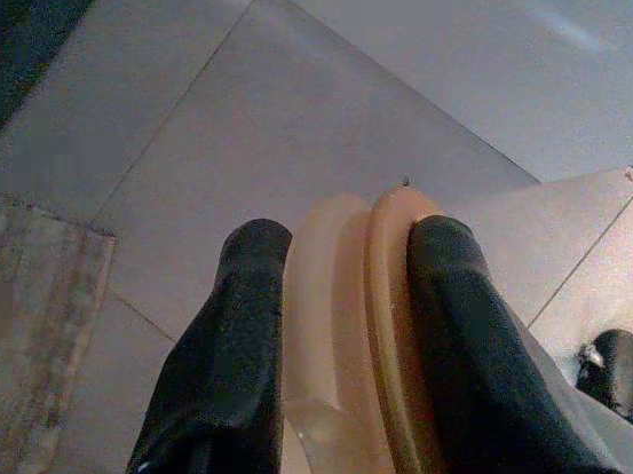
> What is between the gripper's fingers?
rounded peach and orange-tan items
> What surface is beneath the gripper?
a tiled floor
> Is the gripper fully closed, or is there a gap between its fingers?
There is a gap between its fingers, with something held in it.
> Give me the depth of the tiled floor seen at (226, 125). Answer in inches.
25.5 inches
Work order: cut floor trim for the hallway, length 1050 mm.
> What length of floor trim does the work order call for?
The work order calls for a length of 1050 mm.
